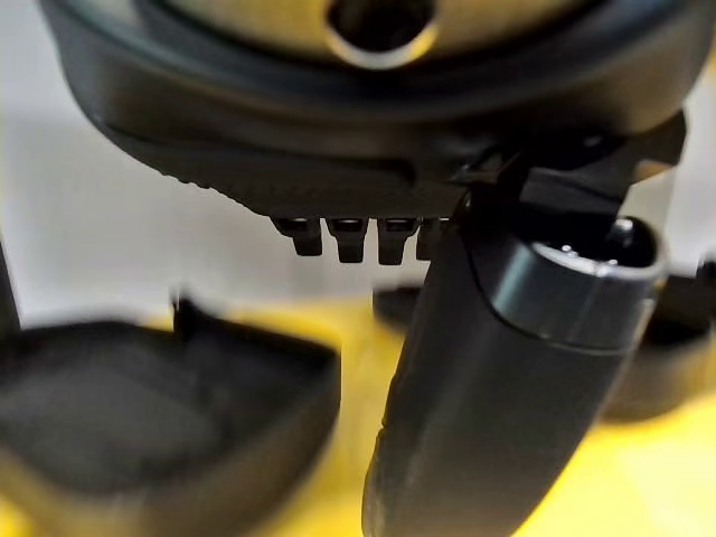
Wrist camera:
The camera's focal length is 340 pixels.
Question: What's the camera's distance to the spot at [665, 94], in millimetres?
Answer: ~47 mm

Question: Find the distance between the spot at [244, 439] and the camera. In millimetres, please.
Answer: ~128 mm

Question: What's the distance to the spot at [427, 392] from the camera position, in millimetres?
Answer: ~65 mm

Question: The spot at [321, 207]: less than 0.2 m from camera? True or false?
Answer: true

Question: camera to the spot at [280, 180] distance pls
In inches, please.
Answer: ~2.5 in

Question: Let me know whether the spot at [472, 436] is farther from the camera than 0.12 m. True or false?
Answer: false

